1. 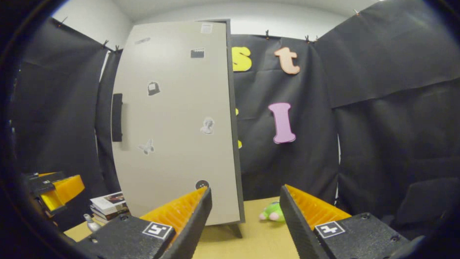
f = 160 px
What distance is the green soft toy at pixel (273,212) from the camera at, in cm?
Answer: The green soft toy at pixel (273,212) sits 60.0 centimetres from the camera.
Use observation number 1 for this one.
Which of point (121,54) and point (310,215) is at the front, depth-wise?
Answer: Of point (121,54) and point (310,215), nearest the camera position is point (310,215).
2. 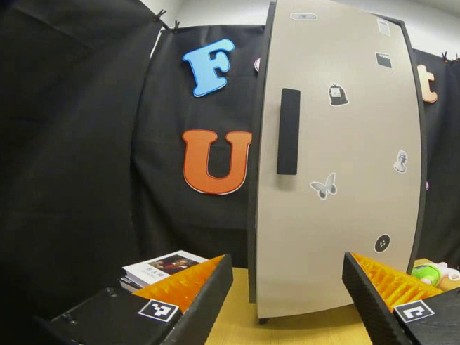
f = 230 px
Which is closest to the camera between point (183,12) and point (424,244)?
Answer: Of point (183,12) and point (424,244), the lower depth value goes to point (424,244).
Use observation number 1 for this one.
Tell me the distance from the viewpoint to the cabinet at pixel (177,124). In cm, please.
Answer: From where the picture was taken, the cabinet at pixel (177,124) is about 43.5 centimetres away.
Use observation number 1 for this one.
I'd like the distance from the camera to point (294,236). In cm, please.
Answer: From where the picture was taken, point (294,236) is about 8.6 centimetres away.
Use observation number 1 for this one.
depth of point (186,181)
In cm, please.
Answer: Relative to the camera, point (186,181) sits at a depth of 42.9 centimetres.
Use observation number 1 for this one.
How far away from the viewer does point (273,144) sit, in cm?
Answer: Point (273,144) has a depth from the camera of 104.7 centimetres.
